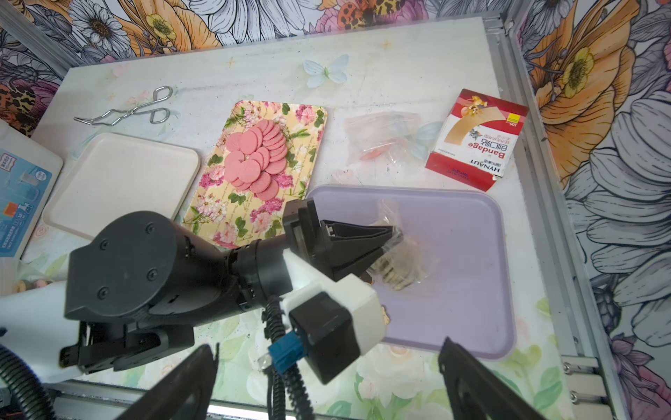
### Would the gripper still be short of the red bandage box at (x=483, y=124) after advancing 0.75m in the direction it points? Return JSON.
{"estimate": false}

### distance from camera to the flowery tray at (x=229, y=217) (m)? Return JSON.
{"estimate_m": 0.421}

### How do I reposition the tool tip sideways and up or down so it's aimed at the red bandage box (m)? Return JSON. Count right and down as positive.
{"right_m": 0.241, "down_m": -0.047}

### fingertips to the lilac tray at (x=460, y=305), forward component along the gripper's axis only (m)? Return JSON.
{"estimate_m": 0.182}

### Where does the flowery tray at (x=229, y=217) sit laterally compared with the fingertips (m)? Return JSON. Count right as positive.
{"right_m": -0.183}

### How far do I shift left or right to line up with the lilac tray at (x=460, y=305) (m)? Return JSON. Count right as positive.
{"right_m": 0.180}

